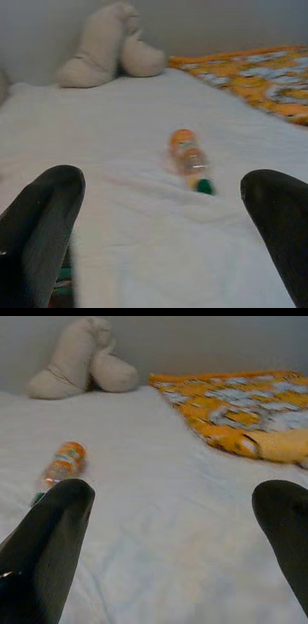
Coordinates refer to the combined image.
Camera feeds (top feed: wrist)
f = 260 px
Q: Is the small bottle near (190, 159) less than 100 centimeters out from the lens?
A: yes
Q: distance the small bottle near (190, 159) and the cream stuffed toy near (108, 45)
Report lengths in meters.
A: ~0.787 meters
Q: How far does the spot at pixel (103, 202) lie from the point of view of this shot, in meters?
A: 0.439 meters, roughly.
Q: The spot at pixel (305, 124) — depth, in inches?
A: Roughly 25.1 inches.
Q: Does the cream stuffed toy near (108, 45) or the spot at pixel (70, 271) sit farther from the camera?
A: The cream stuffed toy near (108, 45), by depth.
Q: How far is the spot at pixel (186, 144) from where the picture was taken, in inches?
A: It's 20.6 inches away.
